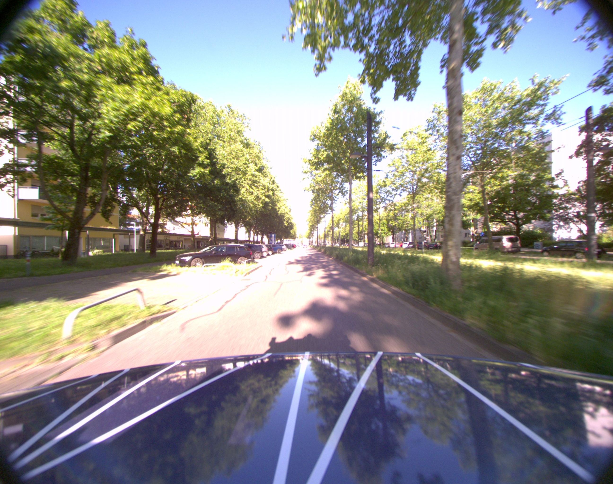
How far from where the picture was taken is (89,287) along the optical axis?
749cm

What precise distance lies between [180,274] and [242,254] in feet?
15.3

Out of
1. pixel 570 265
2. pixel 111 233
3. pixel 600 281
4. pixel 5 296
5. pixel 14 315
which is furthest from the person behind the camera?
pixel 111 233

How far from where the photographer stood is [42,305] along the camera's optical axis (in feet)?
17.8

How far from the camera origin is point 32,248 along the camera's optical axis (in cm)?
2256

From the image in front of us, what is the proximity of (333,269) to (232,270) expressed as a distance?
574cm

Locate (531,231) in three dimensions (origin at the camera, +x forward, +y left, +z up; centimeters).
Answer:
(3591, -3727, 206)

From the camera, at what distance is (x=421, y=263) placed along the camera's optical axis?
379 inches

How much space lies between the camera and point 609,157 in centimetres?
1561

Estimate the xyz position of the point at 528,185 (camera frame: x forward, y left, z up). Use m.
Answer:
(24.94, -25.61, 6.83)

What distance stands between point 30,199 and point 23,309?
1077 inches

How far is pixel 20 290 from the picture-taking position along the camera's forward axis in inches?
272

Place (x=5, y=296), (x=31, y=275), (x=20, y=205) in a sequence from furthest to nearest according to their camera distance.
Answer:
(x=20, y=205) > (x=31, y=275) > (x=5, y=296)

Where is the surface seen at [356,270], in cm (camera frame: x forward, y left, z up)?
(1146, -259, -138)

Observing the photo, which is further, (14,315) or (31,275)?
(31,275)

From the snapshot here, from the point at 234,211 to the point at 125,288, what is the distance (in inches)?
600

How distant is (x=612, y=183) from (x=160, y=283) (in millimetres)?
32088

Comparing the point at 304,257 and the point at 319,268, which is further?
the point at 304,257

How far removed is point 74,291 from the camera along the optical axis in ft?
22.7

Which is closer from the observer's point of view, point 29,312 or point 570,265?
point 29,312

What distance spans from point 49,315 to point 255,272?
8.45 meters

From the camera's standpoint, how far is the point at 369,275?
30.3ft

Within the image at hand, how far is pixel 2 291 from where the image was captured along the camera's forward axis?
6699mm
